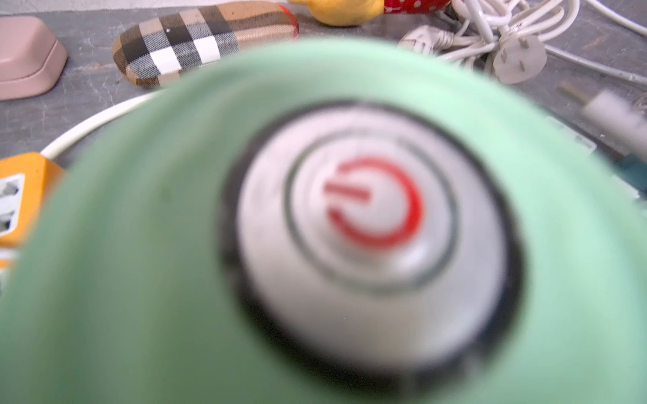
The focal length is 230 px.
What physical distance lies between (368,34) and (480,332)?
0.968 feet

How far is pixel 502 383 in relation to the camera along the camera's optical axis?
6.1 centimetres

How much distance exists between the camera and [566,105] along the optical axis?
0.737ft

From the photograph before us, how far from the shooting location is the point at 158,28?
0.185 m

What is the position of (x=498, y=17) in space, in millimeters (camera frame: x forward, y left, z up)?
(198, -155, 145)

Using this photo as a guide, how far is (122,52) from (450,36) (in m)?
0.287

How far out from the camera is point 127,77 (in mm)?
182

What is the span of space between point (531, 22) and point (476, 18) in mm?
88

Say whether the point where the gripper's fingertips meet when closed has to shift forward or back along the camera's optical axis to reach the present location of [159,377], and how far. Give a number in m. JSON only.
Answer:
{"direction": "back", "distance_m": 0.028}

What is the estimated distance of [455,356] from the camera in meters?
0.084

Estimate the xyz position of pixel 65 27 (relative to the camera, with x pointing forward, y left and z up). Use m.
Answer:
(0.252, 0.288, 0.173)

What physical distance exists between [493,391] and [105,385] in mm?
144

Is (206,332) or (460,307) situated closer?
(206,332)

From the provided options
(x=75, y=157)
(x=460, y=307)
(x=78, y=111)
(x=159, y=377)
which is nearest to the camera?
(x=159, y=377)

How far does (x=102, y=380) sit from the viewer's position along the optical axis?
9.5cm

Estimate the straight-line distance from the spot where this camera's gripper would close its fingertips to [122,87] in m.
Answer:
0.248

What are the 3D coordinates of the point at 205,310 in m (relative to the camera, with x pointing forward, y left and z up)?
(0.116, 0.060, -0.057)

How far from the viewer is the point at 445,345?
0.088 metres

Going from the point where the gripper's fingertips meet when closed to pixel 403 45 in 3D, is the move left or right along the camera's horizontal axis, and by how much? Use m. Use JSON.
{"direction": "right", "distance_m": 0.077}

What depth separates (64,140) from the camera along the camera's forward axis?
16.1 centimetres

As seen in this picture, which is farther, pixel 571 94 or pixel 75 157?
pixel 571 94

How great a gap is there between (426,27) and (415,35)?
0.048 feet

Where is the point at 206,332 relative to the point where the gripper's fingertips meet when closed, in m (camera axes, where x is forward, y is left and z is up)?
(0.015, 0.057, -0.013)

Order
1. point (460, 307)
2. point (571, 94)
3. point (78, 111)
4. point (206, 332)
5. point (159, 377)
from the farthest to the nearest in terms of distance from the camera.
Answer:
point (571, 94) > point (78, 111) > point (460, 307) > point (206, 332) > point (159, 377)

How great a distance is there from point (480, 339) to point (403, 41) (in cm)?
23.0

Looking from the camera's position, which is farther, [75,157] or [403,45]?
[403,45]

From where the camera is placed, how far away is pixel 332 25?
0.890 ft
